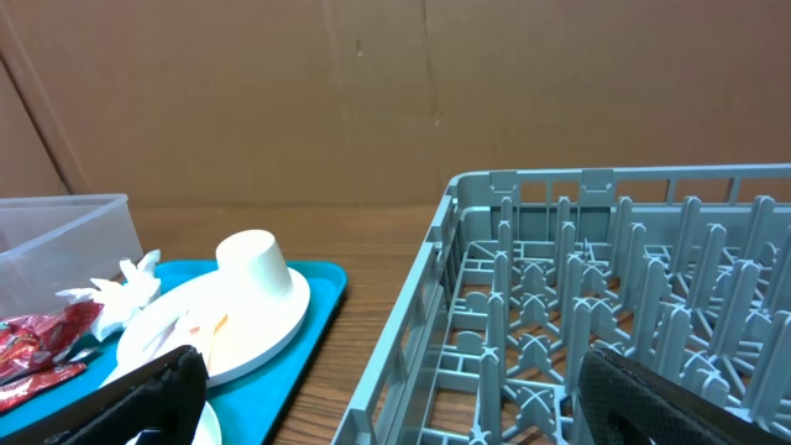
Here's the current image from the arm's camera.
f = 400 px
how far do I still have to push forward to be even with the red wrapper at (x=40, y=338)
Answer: approximately 0.222 metres
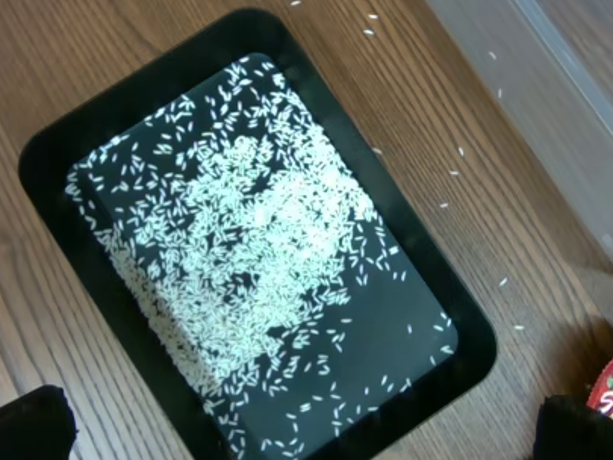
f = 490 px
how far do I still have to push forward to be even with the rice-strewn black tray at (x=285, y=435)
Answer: approximately 0.158 metres
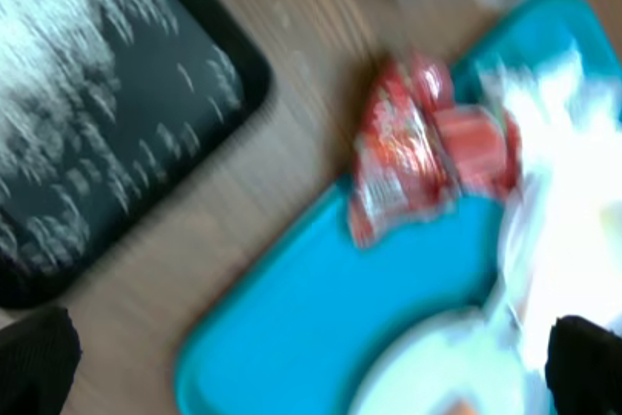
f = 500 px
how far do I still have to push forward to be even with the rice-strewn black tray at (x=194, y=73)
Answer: approximately 0.217 metres
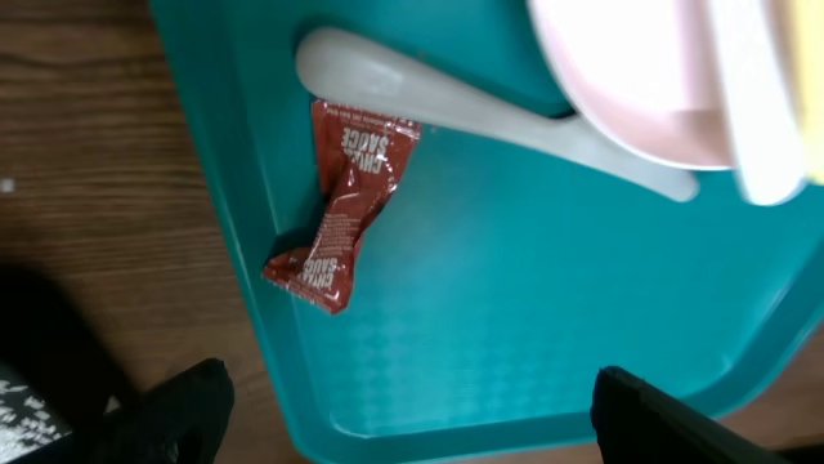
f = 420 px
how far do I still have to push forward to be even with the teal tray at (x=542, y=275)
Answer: approximately 0.107 metres
